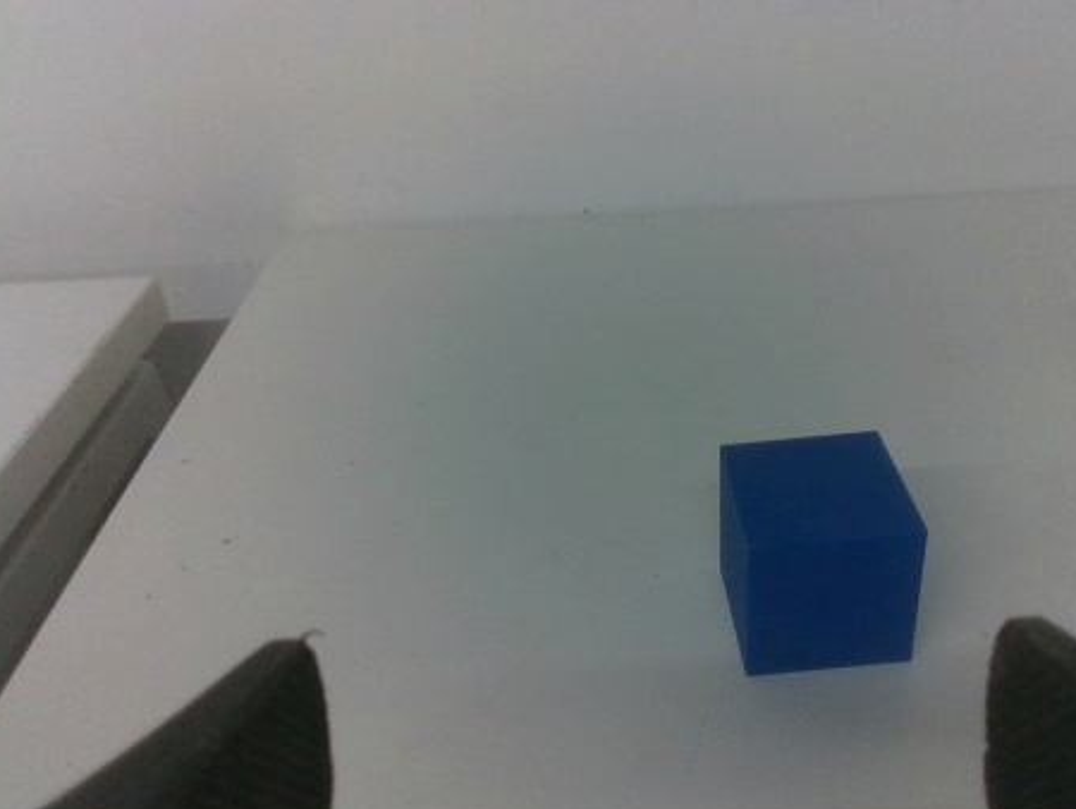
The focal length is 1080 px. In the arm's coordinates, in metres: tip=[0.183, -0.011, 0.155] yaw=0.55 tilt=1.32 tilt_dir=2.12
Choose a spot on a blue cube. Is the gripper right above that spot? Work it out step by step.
Blue cube: at (821, 551)
Where the gripper would land: below the image
Error right in the image ≈ 0.050 m
Error up in the image ≈ 0.138 m
Image right, in the arm's axes = (cos(yaw), sin(yaw)) = (cos(0.55), sin(0.55)) = (0.853, 0.523)
Image up, in the arm's axes = (-sin(yaw), cos(yaw)) = (-0.523, 0.853)
Move = error right × image right + error up × image up = 0.050 × (0.853, 0.523) + 0.138 × (-0.523, 0.853) = (-0.030, 0.144) m
New position = tip + move = (0.183, -0.011) + (-0.030, 0.144) = (0.153, 0.133) m
Length of the move = √((-0.030)² + 0.144²) = 0.147 m
Lined up (within 0.02 m)? 0.147 ≥ 0.02, so no
